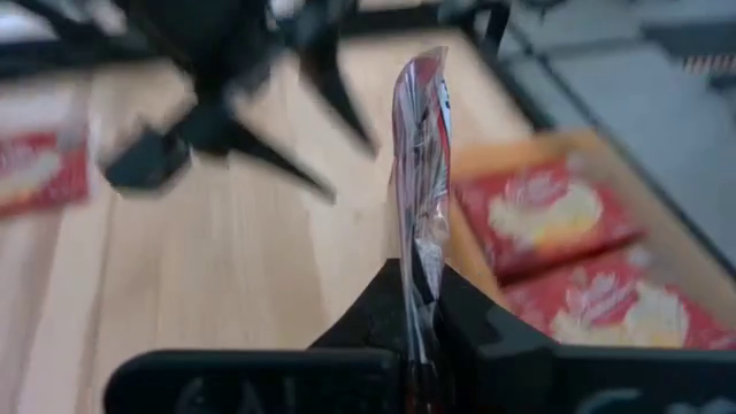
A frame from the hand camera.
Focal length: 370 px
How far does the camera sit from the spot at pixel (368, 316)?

7 centimetres.

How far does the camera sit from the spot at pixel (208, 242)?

36 centimetres.

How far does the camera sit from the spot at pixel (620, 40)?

219 centimetres.

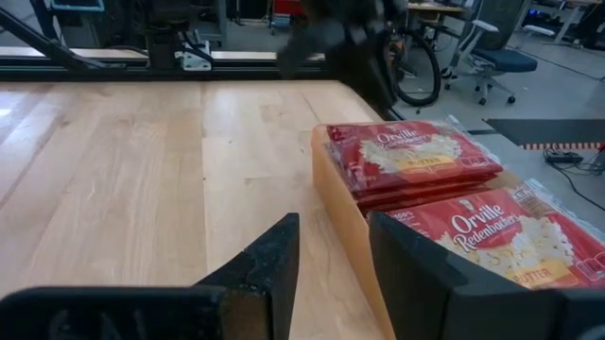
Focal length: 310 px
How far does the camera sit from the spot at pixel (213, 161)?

39 centimetres.

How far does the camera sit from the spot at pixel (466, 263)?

7 centimetres.

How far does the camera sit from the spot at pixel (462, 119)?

256 centimetres.

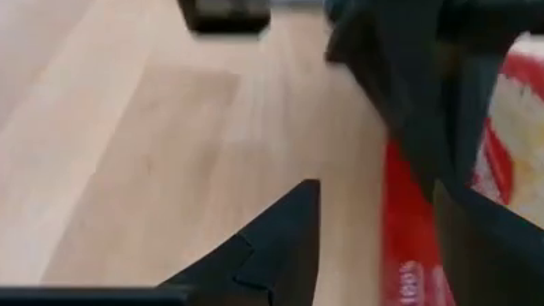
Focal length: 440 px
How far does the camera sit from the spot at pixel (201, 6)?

16 centimetres.

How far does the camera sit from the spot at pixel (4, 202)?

19 centimetres.

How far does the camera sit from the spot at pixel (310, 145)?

21 centimetres.

